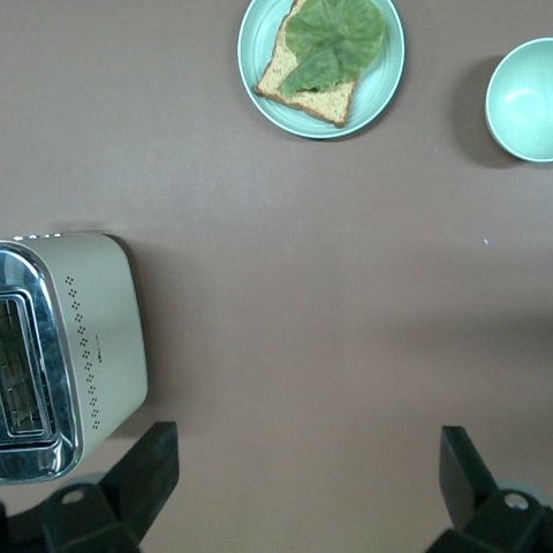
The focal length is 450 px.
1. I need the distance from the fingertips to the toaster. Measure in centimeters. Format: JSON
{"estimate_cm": 37.8}
